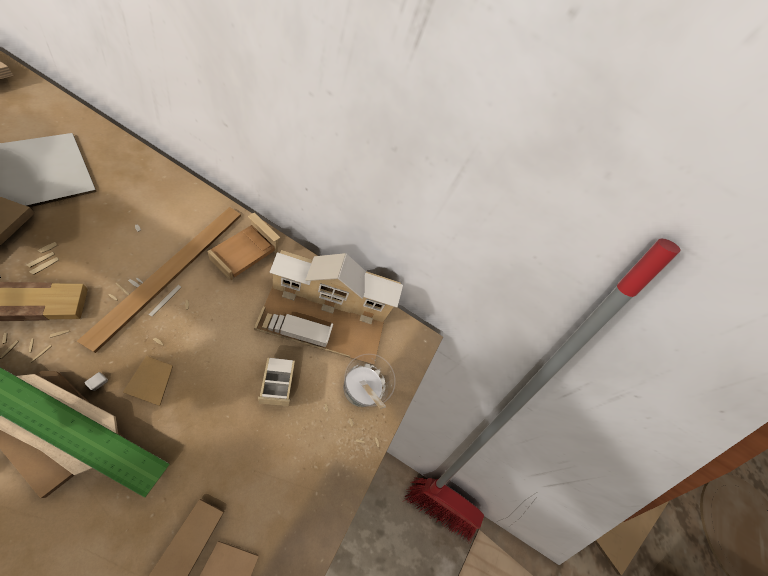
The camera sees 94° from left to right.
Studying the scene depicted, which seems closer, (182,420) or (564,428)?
(182,420)

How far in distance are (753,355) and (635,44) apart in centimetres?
41.9

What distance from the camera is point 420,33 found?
39.4 cm

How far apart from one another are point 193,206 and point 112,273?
177 mm

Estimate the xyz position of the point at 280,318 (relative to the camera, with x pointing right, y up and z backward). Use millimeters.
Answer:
(-171, -50, -595)

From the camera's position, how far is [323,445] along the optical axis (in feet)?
1.781

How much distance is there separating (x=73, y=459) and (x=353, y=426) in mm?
352

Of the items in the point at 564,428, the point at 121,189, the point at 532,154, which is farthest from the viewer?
the point at 564,428

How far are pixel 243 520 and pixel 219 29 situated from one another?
2.179 ft

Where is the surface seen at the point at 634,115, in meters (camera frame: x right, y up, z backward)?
(0.249, 0.171, -0.358)

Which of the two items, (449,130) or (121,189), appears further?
(121,189)

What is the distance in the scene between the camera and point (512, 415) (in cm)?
72.0

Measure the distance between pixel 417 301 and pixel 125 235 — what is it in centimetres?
51.8

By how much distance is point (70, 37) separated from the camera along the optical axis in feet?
2.081

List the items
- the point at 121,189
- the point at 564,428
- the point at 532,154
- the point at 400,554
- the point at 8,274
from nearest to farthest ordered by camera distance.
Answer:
the point at 532,154 → the point at 8,274 → the point at 121,189 → the point at 564,428 → the point at 400,554

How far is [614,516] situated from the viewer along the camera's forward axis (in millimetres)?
888

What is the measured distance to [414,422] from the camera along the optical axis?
3.412 feet

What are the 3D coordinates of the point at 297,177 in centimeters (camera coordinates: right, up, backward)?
(-14.7, 18.8, -61.4)

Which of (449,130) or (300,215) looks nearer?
(449,130)

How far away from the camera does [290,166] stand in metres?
0.605

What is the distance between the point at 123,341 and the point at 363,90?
495 mm

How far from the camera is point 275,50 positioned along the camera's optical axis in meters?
0.481

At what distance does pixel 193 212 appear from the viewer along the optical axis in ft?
2.171
